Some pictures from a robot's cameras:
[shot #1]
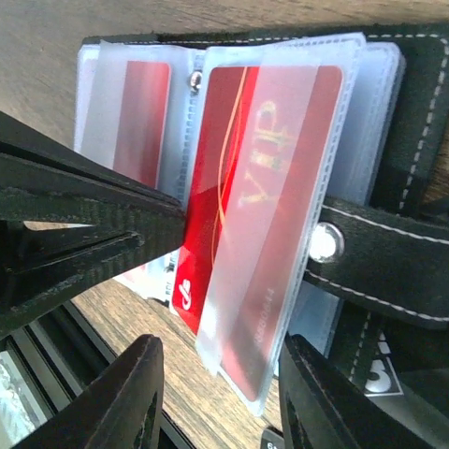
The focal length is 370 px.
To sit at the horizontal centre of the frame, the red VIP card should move right.
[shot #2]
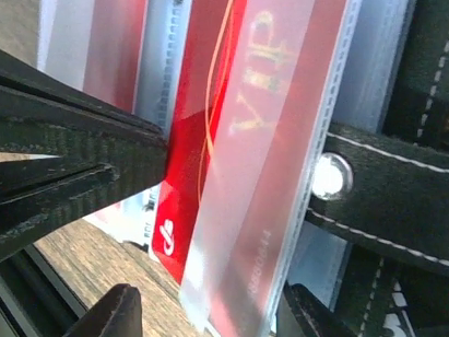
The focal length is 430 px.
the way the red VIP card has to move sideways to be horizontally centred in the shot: right.
